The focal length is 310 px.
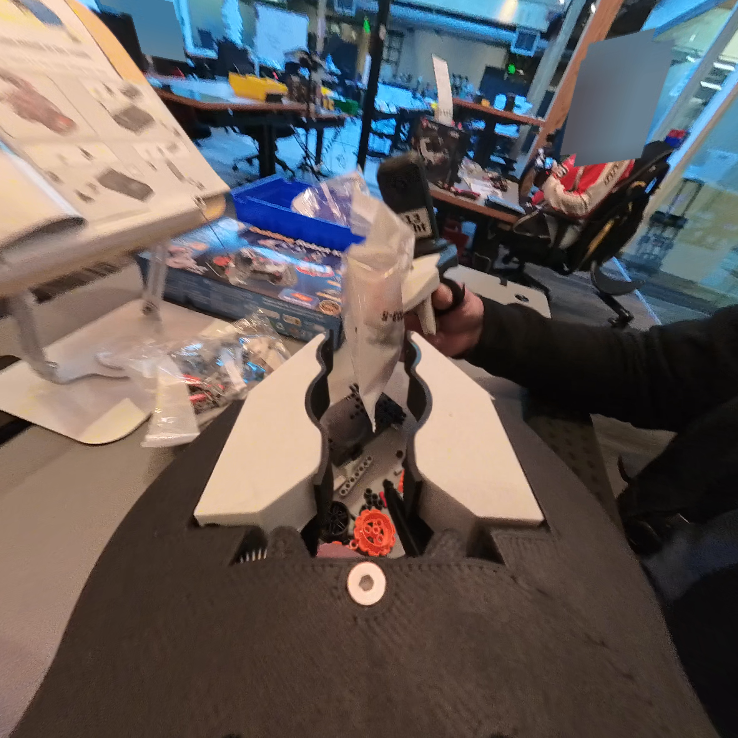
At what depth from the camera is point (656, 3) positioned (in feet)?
12.523

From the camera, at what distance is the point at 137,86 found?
0.334 metres

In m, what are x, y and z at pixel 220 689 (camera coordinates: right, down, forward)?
(-0.019, 0.041, 0.039)

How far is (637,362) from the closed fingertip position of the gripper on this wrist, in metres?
0.394

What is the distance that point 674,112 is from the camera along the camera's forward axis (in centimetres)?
344.5

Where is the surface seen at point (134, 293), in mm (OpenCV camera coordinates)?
(-365, -117, 482)

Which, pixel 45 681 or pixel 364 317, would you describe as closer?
pixel 45 681

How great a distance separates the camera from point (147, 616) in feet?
0.160

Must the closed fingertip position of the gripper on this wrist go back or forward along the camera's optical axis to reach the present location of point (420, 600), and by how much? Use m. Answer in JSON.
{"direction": "back", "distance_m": 0.104}

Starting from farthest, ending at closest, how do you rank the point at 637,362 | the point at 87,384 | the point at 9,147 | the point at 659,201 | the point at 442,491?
the point at 659,201, the point at 637,362, the point at 87,384, the point at 9,147, the point at 442,491

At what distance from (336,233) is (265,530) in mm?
597

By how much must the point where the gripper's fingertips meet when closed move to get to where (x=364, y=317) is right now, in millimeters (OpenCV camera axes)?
(-2, -13, 20)

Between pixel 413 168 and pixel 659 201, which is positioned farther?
pixel 659 201

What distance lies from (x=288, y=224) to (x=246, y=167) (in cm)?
370.9

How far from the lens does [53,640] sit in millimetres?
206

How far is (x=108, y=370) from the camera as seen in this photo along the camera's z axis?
1.175 ft

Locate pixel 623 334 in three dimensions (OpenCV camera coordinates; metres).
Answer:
(0.323, -0.044, 0.393)

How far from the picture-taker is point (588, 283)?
297.8cm

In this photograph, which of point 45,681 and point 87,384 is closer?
point 45,681

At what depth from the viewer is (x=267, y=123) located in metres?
2.328

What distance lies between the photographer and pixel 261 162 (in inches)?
114.04

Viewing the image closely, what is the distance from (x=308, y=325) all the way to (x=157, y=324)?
206 millimetres

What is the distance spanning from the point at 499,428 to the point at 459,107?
3065 millimetres

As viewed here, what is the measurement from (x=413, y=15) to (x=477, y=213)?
5.807 m

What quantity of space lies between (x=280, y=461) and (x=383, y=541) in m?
0.247

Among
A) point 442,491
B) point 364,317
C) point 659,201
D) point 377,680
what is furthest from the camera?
point 659,201

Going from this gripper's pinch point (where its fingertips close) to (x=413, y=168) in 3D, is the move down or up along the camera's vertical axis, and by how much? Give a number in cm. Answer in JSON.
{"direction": "up", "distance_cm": 16.4}
